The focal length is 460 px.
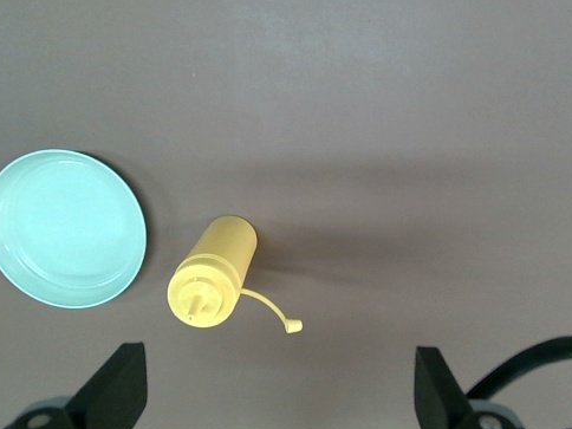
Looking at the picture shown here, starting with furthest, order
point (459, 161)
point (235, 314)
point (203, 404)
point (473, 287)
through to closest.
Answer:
1. point (203, 404)
2. point (235, 314)
3. point (473, 287)
4. point (459, 161)

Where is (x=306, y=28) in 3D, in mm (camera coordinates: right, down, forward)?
(23, -208, 500)

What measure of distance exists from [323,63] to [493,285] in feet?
1.12

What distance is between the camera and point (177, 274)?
41.6cm

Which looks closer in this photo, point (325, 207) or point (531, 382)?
point (325, 207)

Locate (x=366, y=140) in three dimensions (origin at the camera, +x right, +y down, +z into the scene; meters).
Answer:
(0.095, -0.087, 0.526)

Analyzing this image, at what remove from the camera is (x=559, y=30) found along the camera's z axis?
0.47 meters

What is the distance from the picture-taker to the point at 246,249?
51.4 cm

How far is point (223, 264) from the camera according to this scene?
42.7 cm

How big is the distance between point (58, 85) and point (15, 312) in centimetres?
30.7

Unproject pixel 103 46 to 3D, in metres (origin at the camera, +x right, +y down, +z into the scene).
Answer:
(-0.210, -0.193, 0.527)

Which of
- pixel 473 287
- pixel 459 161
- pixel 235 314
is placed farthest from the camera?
pixel 235 314

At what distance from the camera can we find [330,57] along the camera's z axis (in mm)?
506

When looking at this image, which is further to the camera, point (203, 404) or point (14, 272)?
point (203, 404)

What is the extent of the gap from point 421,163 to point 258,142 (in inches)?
7.62

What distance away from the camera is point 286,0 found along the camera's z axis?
1.621ft

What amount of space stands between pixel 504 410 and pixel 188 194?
48.9 cm

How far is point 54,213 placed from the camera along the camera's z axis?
1.910ft

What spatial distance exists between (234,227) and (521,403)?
1.461 ft

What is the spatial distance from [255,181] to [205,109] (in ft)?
0.34

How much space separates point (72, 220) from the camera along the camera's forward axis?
1.913 feet

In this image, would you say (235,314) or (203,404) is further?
(203,404)

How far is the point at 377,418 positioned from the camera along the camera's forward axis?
623mm
